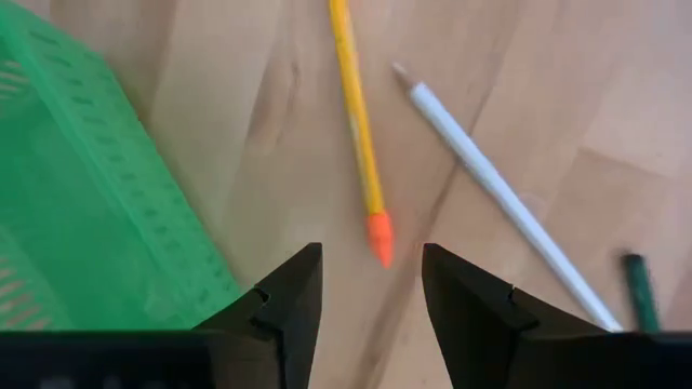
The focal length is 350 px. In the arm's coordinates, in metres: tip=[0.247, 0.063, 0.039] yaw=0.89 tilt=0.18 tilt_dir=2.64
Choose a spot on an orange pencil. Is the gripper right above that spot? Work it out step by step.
Orange pencil: at (357, 130)
Where the gripper would land: (369, 221)
Gap right in the picture ≈ -0.006 m
Gap up in the picture ≈ 0.039 m
Picture right, in the arm's axes = (cos(yaw), sin(yaw)) = (cos(0.89), sin(0.89)) = (0.629, 0.777)
Picture up, in the arm's axes = (-sin(yaw), cos(yaw)) = (-0.777, 0.629)
Move = gap right · picture right + gap up · picture up = -0.006 · (0.629, 0.777) + 0.039 · (-0.777, 0.629) = (-0.034, 0.020) m
Goal = tip + move = (0.247, 0.063) + (-0.034, 0.020) = (0.213, 0.083) m
Distance to move = √((-0.034)² + 0.020²) = 0.039 m
Lined up (within 0.02 m)? 0.039 ≥ 0.02, so no
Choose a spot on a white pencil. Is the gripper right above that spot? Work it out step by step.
White pencil: at (497, 195)
Where the gripper would land: (369, 221)
Gap right in the picture ≈ 0.056 m
Gap up in the picture ≈ 0.012 m
Picture right, in the arm's axes = (cos(yaw), sin(yaw)) = (cos(0.89), sin(0.89)) = (0.629, 0.777)
Picture up, in the arm's axes = (-sin(yaw), cos(yaw)) = (-0.777, 0.629)
Move = gap right · picture right + gap up · picture up = 0.056 · (0.629, 0.777) + 0.012 · (-0.777, 0.629) = (0.026, 0.051) m
Goal = tip + move = (0.247, 0.063) + (0.026, 0.051) = (0.273, 0.114) m
Distance to move = √(0.026² + 0.051²) = 0.057 m
Lined up (within 0.02 m)? 0.057 ≥ 0.02, so no
